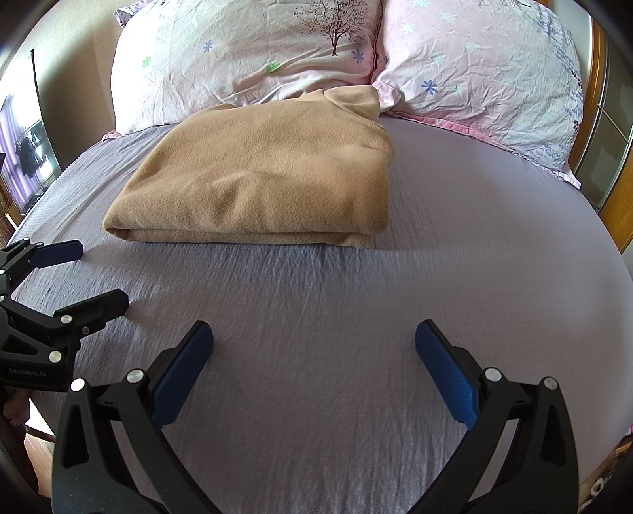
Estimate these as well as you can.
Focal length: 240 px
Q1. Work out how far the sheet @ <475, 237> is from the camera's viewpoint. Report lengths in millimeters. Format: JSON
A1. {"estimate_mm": 163}

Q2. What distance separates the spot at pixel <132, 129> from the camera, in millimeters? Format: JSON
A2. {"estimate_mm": 345}

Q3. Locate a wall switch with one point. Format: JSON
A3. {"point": null}

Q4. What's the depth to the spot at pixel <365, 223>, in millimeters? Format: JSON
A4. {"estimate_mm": 109}

